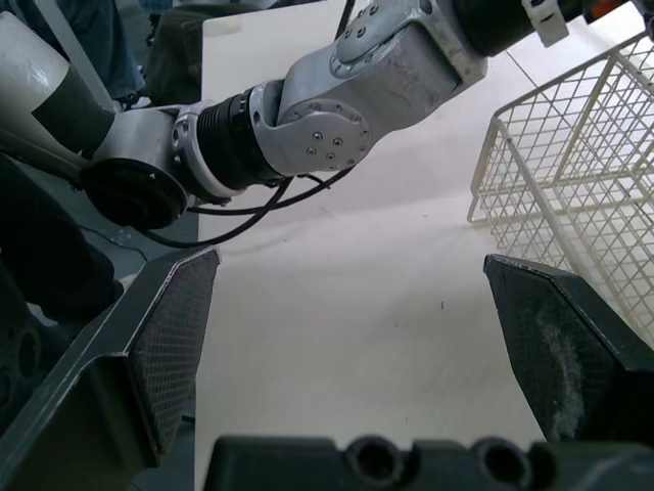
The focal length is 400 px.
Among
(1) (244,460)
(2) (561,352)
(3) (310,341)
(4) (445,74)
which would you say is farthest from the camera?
(3) (310,341)

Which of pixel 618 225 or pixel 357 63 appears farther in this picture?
pixel 618 225

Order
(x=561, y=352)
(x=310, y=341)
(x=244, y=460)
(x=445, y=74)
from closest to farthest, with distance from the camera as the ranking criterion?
(x=244, y=460), (x=561, y=352), (x=445, y=74), (x=310, y=341)

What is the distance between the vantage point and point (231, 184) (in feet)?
0.833

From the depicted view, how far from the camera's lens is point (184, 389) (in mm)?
79

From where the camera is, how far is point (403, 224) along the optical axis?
0.345 meters

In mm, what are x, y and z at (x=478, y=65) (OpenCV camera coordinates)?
(71, -83, 185)

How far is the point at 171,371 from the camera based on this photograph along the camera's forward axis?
7.2 centimetres

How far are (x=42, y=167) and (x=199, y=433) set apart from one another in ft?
0.655

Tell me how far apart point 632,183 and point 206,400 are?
38.0 centimetres

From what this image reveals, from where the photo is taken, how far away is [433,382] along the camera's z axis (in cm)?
26.7

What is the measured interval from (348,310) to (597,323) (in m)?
0.243

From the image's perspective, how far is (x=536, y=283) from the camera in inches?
3.16

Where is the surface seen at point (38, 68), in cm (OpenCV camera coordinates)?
(-15.9, -9.7, 21.9)

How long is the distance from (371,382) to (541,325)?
21.0 cm

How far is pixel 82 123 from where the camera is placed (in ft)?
0.783

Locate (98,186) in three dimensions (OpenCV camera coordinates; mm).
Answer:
(-143, -35, 248)

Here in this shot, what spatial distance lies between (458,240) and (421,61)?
0.591 feet

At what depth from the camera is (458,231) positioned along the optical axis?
0.334 m

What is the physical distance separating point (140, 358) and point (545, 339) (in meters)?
0.073

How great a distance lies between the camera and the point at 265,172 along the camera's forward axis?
0.243 meters

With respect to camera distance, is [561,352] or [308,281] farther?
[308,281]

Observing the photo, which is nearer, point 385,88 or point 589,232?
point 385,88
